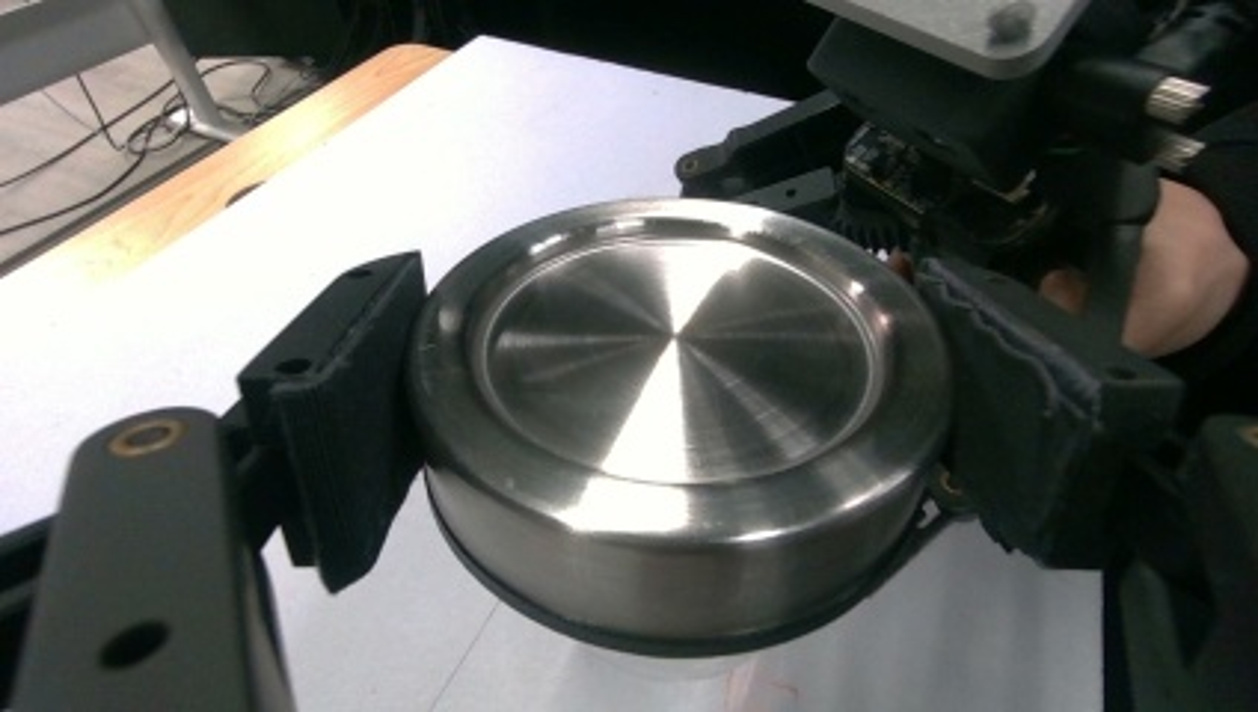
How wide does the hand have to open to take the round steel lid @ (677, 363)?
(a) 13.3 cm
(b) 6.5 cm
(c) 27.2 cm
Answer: b
